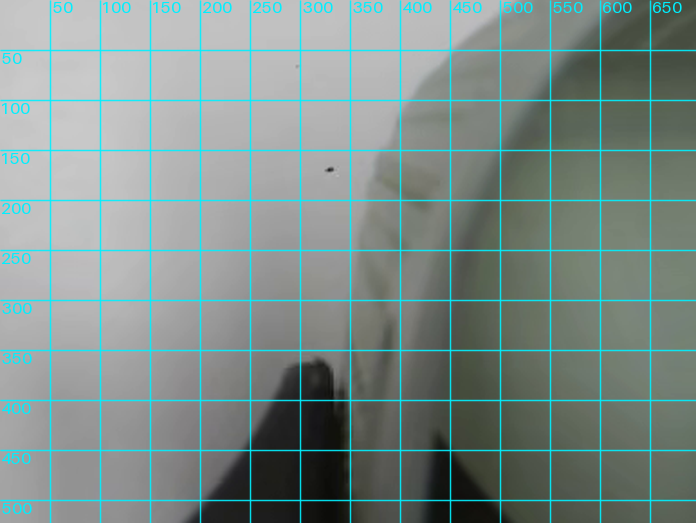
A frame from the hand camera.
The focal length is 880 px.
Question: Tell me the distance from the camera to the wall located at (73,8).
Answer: About 19.6 cm.

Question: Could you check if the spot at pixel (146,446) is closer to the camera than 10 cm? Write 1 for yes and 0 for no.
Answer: 0

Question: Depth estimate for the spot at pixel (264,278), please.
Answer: About 20.5 cm.

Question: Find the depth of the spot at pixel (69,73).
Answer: About 19.6 cm.

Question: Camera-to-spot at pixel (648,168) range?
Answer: About 17.7 cm.

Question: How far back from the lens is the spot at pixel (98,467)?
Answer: About 20.3 cm.

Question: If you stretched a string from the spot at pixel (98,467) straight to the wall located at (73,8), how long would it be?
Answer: About 10.4 cm.

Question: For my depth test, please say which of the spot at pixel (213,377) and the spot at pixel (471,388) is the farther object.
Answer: The spot at pixel (213,377).

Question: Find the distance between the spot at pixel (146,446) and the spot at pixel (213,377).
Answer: About 2.1 cm.

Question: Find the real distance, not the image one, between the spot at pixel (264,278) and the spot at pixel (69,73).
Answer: About 6.4 cm.

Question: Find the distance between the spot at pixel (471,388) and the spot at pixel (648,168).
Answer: About 5.6 cm.

